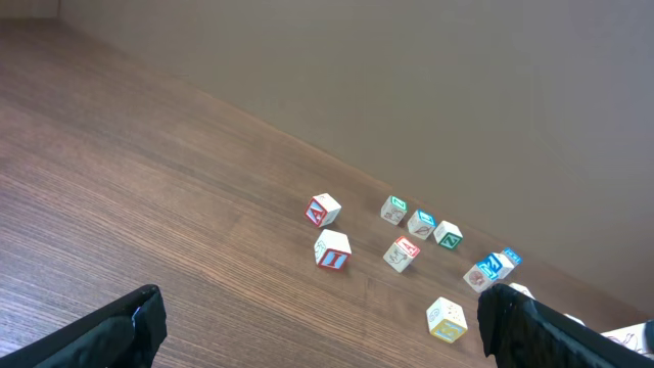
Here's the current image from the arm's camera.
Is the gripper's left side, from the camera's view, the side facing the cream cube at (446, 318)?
no
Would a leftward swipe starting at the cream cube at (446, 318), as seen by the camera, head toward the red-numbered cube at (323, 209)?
yes
